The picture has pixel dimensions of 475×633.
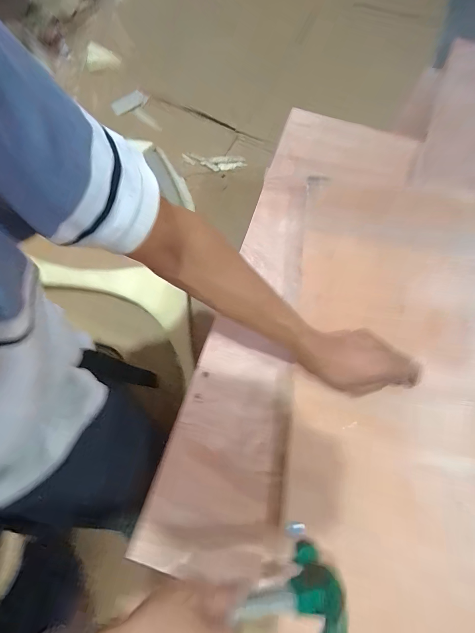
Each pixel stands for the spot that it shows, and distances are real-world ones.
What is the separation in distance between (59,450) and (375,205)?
1.940 feet

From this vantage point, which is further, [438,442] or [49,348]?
[438,442]

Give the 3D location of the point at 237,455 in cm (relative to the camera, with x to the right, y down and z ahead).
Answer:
(0.0, 20.3, 43.7)

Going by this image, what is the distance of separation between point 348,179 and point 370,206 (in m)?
0.066

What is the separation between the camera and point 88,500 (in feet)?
1.381

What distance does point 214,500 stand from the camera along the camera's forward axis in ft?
1.387

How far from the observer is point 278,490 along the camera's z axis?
1.378 feet

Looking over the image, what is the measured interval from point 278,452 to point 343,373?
0.154 m

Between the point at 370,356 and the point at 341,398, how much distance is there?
7.7 centimetres

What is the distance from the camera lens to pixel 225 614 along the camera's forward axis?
0.905 feet

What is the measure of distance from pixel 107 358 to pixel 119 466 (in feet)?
0.533

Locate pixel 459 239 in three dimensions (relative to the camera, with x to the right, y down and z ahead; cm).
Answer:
(34.7, -12.1, 46.8)

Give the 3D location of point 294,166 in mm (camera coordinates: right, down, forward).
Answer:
(108, -284, 568)

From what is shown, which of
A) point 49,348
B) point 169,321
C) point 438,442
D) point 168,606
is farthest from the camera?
point 169,321

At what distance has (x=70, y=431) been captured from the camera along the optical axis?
394 mm

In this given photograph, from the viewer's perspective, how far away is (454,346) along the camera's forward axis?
447mm

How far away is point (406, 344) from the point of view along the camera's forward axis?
0.449 metres

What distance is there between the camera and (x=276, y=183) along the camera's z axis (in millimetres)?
551

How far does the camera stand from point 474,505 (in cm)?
39.5

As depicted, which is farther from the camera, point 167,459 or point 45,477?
point 167,459

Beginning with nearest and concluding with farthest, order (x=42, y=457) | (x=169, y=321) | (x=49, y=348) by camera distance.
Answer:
1. (x=49, y=348)
2. (x=42, y=457)
3. (x=169, y=321)

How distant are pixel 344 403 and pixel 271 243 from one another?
11.19 inches
